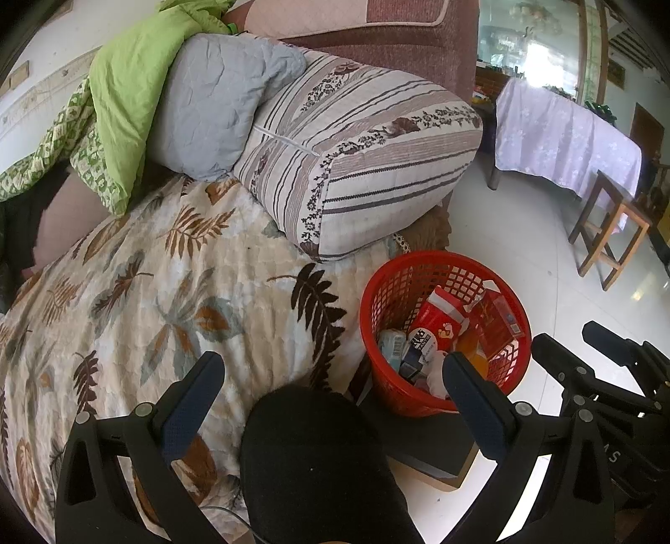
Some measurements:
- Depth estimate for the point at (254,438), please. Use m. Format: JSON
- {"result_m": 0.201}
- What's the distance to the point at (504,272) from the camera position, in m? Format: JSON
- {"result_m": 0.881}
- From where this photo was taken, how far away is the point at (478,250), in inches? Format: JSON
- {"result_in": 38.1}
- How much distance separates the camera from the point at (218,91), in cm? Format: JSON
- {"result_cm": 39.7}
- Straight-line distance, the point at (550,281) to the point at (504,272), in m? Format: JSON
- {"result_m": 0.266}
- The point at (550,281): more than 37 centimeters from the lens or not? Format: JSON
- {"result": true}
